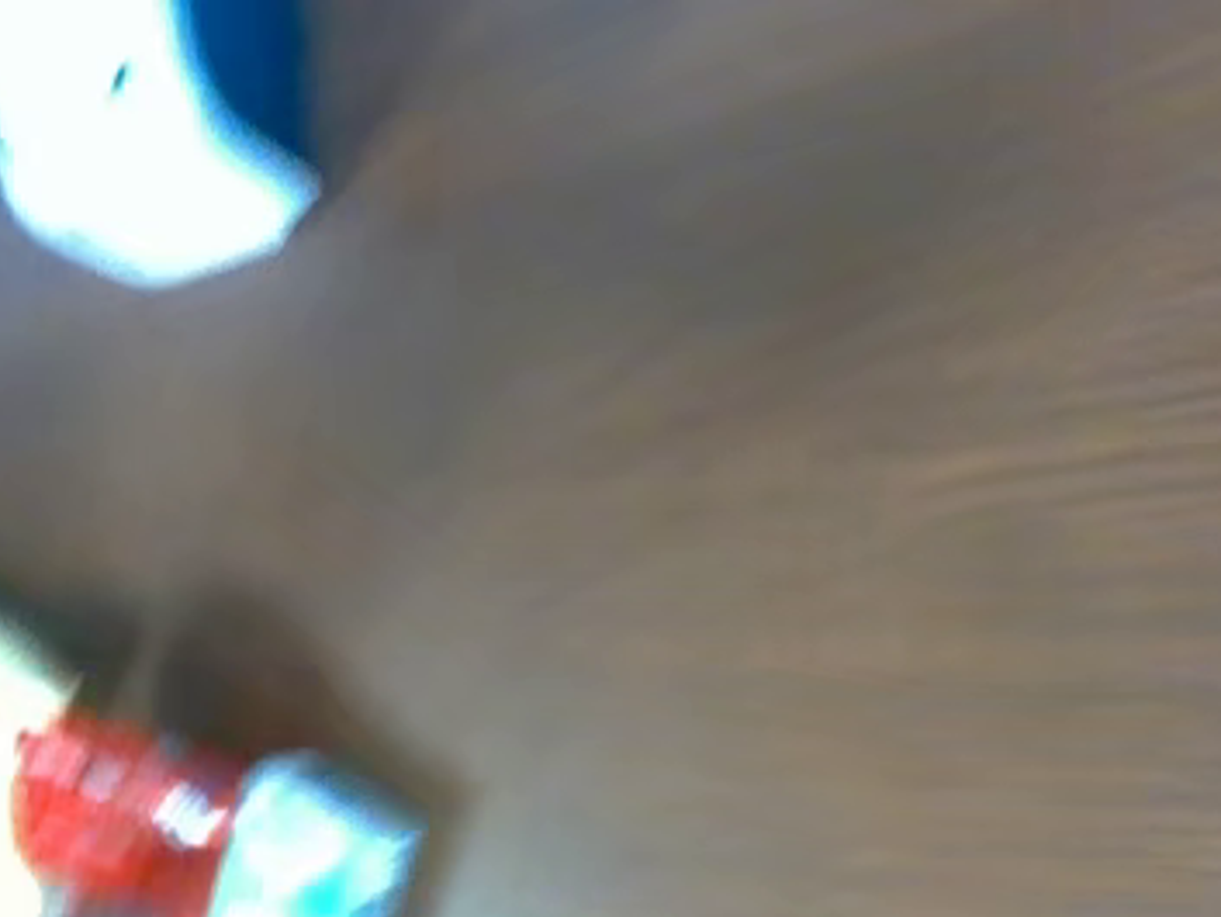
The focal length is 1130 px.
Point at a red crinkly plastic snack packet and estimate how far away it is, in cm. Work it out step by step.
Location: (126, 801)
Opposite edges: (109, 891), (136, 731)
Span in pixels = sqrt((136 - 109)^2 + (891 - 731)^2) = 162 px
Actual span: about 5.6 cm
Distance = focal length * actual span / span in pixels = 1130 * 5.6 / 162 = 39.1 cm
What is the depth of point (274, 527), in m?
0.38
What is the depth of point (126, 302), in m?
0.44
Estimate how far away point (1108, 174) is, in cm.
22.2
